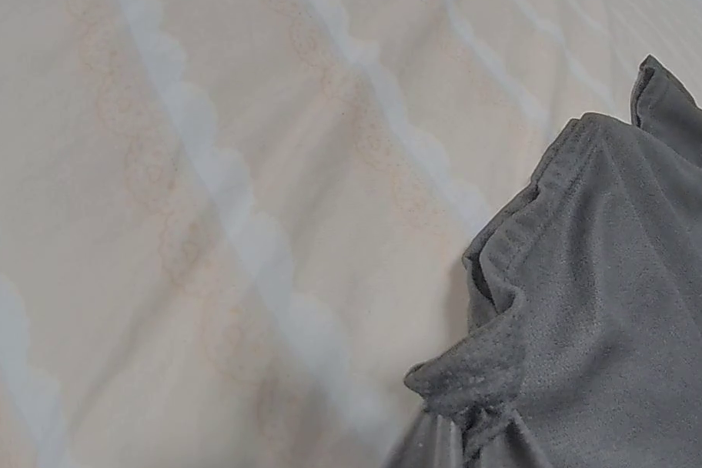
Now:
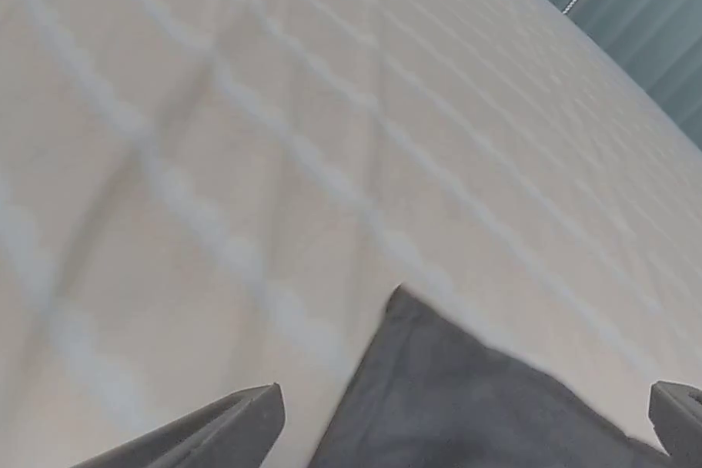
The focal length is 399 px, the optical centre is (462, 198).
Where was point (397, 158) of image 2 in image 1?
[619, 30]
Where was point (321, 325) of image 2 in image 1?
[596, 88]
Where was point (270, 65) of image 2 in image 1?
out of view
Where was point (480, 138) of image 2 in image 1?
[666, 44]
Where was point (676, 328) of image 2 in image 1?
out of view
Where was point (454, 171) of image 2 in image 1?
[653, 54]
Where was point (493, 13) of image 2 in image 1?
out of view
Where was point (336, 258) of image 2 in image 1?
[598, 61]
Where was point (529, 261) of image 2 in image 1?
out of view
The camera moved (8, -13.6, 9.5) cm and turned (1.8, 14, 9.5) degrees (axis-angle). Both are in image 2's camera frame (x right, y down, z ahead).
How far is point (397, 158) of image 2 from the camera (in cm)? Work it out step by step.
In image 1: (619, 30)
Lens distortion: too large to triangulate
Estimated depth: about 28.5 cm
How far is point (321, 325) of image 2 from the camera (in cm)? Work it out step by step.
In image 1: (596, 88)
Lens distortion: too large to triangulate
Estimated depth: about 18.0 cm
